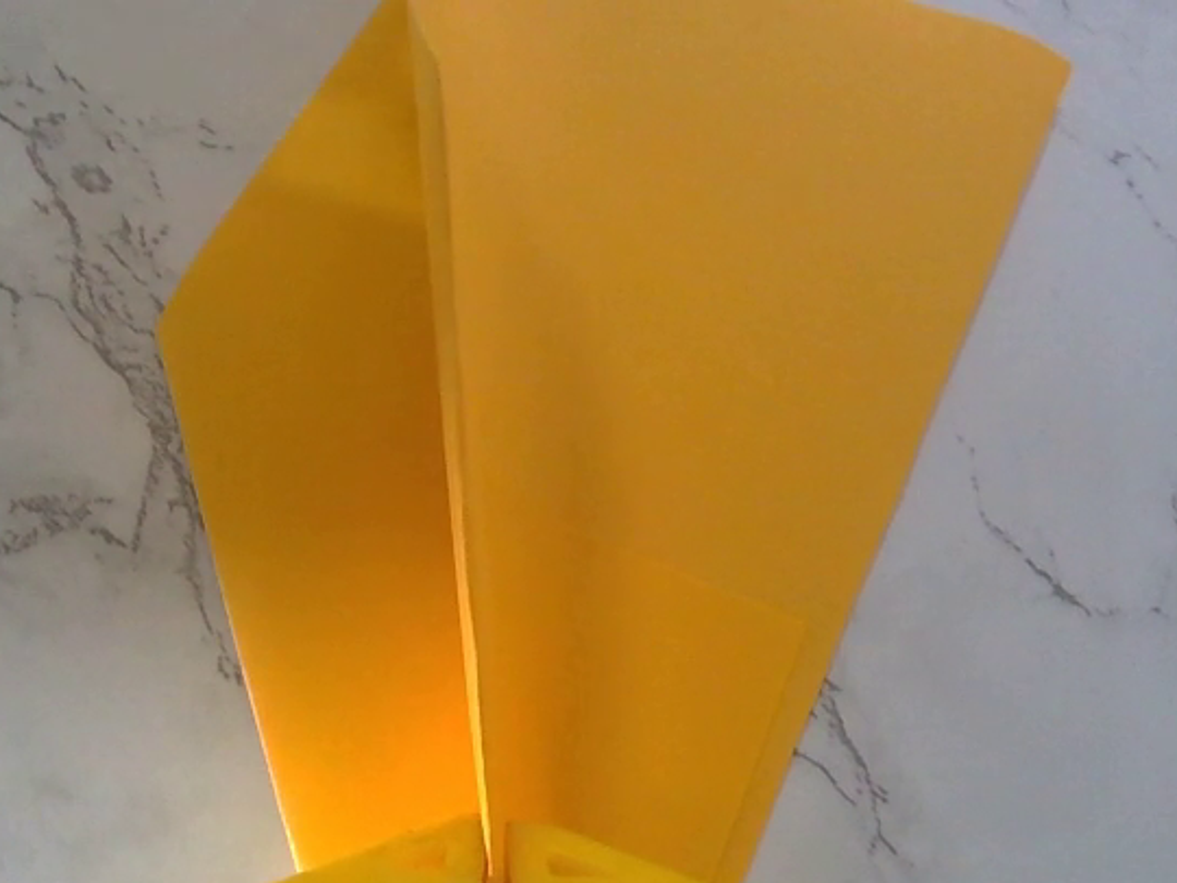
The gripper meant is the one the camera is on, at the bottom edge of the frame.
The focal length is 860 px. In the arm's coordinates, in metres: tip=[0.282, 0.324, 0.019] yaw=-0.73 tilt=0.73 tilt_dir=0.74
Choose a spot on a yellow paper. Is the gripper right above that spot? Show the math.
Yellow paper: at (685, 251)
Going straight down, the gripper lands at: (494, 857)
Error right in the picture: about 0.025 m
Error up in the picture: about 0.079 m
Picture right, in the arm's axes = (cos(yaw), sin(yaw)) = (cos(-0.73), sin(-0.73)) = (0.745, -0.667)
Picture up, in the arm's axes = (-sin(yaw), cos(yaw)) = (0.667, 0.745)
Move = error right * picture right + error up * picture up = 0.025 * (0.745, -0.667) + 0.079 * (0.667, 0.745) = (0.071, 0.042) m
Goal = tip + move = (0.282, 0.324) + (0.071, 0.042) = (0.353, 0.366) m
Distance to move = sqrt(0.071^2 + 0.042^2) = 0.082 m
Lined up (within 0.02 m)? 0.082 >= 0.02, so no
